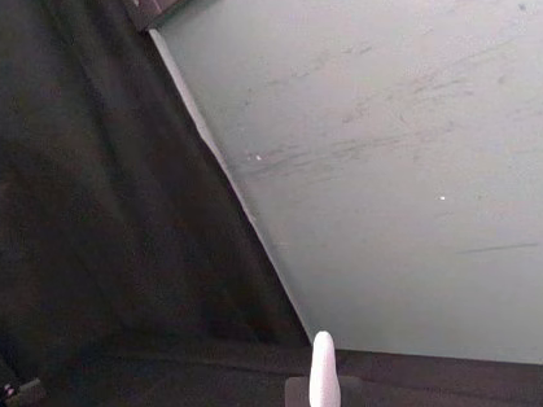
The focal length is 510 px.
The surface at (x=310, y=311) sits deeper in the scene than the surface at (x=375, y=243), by 7.6 inches.
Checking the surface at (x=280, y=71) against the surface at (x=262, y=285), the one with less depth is the surface at (x=280, y=71).
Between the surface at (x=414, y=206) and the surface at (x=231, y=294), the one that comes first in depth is the surface at (x=414, y=206).
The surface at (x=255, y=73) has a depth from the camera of 33.8 inches.
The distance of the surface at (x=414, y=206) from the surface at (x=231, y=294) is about 17.0 inches.
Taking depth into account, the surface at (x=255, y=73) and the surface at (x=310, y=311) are 19.6 inches apart.
